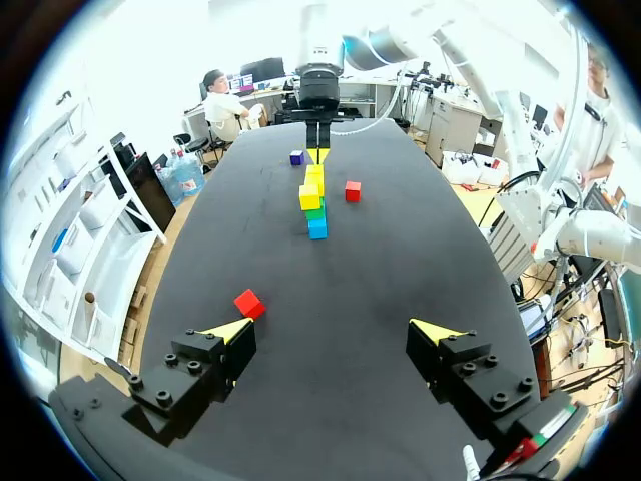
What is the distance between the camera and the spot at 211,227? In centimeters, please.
41.5 centimeters, roughly.
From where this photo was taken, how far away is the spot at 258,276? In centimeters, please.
Around 33.5 centimeters.
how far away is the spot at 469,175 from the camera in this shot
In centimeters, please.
Close to 173.2 centimeters.
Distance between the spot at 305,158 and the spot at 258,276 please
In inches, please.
Roughly 15.4 inches in a straight line.
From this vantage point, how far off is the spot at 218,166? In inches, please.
Its depth is about 23.6 inches.
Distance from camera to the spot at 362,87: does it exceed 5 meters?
Nope
